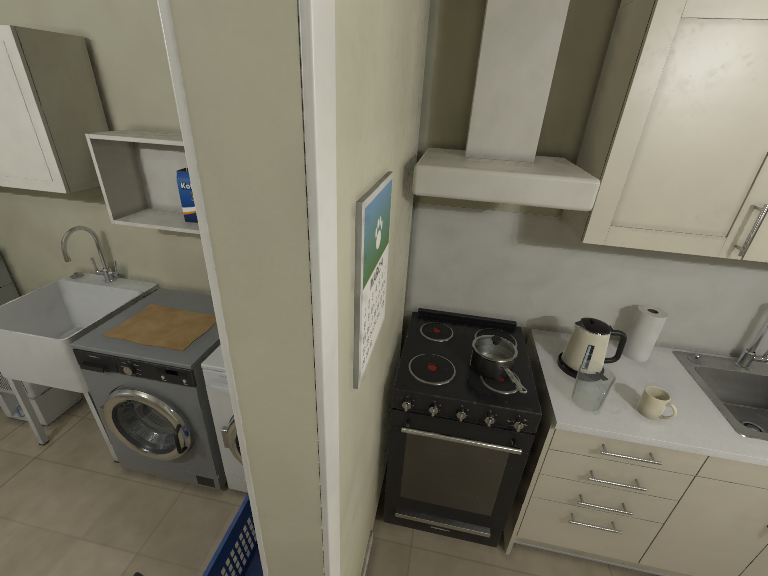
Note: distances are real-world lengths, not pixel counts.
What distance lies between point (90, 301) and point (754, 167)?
306.9cm

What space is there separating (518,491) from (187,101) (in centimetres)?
189.7

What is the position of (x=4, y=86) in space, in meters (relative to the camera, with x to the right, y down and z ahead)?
(-1.501, -0.797, 1.486)

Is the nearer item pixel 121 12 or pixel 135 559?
pixel 121 12

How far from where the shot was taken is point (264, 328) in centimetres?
56.0

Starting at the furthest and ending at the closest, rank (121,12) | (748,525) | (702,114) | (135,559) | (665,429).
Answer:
(135,559)
(121,12)
(748,525)
(665,429)
(702,114)

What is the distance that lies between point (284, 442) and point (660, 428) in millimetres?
1349

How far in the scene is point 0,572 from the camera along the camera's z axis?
1621mm

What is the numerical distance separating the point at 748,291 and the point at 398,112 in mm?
1687

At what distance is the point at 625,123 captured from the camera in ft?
3.74

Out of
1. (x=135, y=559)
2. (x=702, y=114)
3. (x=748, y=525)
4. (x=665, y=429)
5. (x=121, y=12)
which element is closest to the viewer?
(x=702, y=114)

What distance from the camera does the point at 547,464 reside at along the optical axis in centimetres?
148.0

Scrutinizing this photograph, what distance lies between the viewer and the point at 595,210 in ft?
4.15

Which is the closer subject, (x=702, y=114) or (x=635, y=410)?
(x=702, y=114)

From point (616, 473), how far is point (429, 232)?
122.0 centimetres

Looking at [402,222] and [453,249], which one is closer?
[402,222]

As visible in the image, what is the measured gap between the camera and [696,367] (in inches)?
65.36

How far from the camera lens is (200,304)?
2.03 meters

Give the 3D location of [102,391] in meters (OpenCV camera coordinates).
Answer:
(-1.341, 0.493, 1.789)

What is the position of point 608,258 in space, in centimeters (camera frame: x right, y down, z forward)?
(98.3, -12.9, 164.5)

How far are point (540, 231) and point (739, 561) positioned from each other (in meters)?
1.55

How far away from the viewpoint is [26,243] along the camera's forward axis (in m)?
2.27

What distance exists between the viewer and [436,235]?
1748 mm
